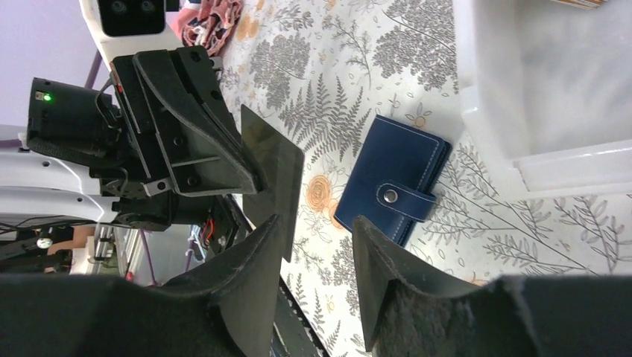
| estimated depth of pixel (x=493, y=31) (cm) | 18.4 |
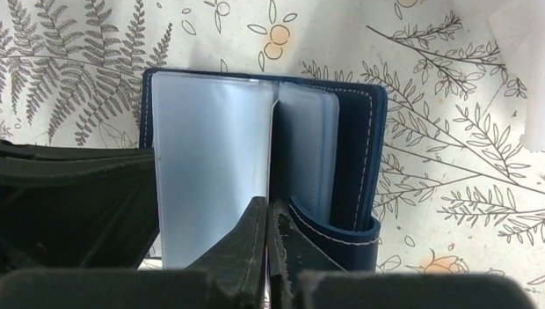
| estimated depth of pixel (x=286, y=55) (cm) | 18.2 |
